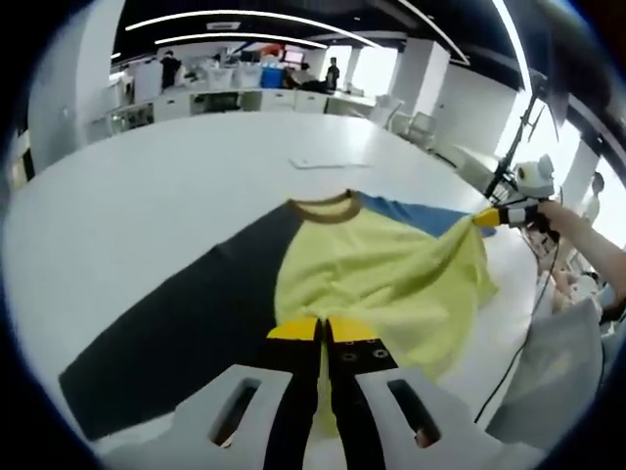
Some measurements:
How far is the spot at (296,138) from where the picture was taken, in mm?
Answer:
Estimated at 599 millimetres.
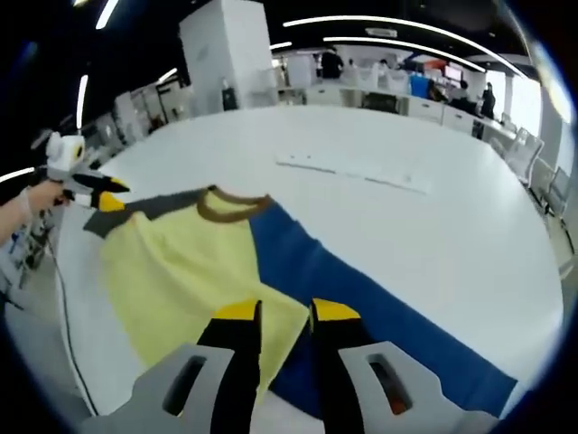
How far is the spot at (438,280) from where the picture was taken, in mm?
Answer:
Estimated at 152 millimetres.
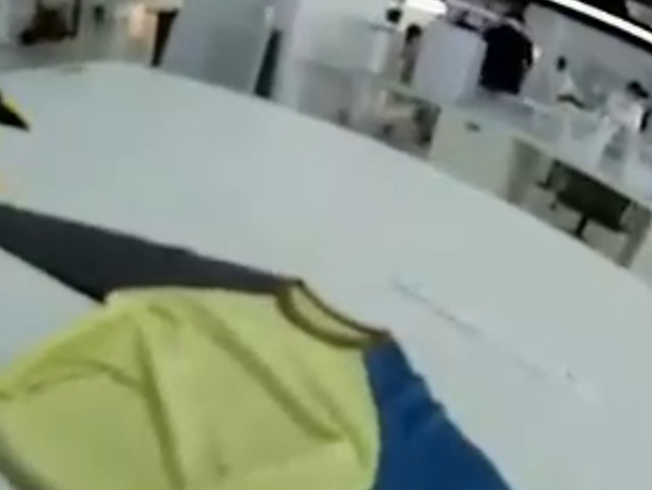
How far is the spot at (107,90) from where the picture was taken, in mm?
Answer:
Estimated at 1316 millimetres.
